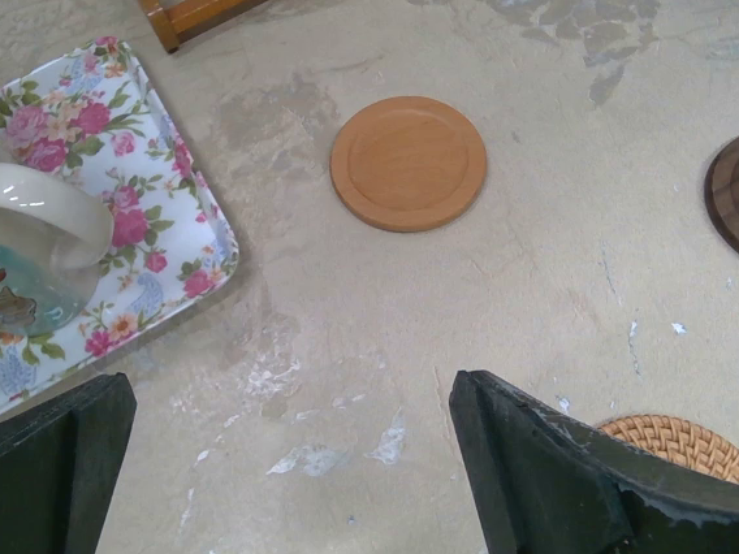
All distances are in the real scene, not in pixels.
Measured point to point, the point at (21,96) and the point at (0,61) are 5.3 cm apart.
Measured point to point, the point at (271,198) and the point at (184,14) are 14.0 cm apart.
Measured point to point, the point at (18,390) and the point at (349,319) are 18.8 cm apart.
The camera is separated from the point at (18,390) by 29.2 cm.
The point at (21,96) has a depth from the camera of 36.3 cm.
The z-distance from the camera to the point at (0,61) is 38.7 cm.
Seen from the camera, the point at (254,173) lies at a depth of 34.0 cm.
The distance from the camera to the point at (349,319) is 30.2 cm.
